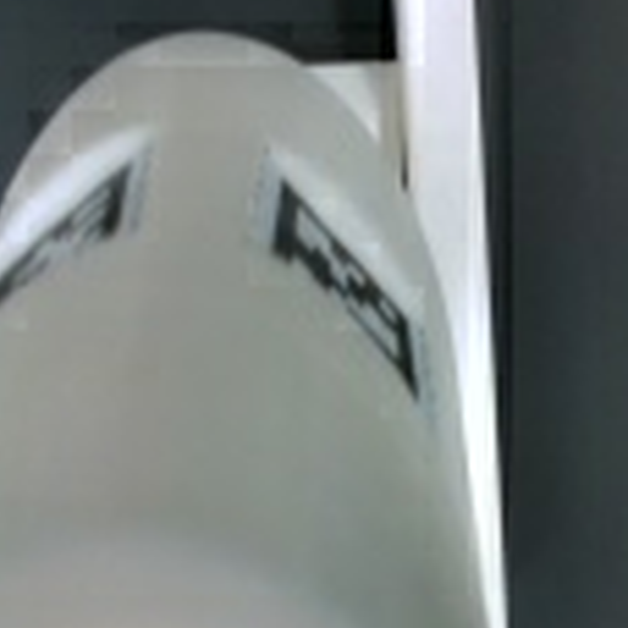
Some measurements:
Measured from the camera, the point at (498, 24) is 27.9 cm away.
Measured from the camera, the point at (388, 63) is 26.9 cm away.
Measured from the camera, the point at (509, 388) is 28.9 cm away.
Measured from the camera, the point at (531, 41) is 27.9 cm away.
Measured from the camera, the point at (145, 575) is 6.3 cm away.
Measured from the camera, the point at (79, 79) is 28.0 cm away.
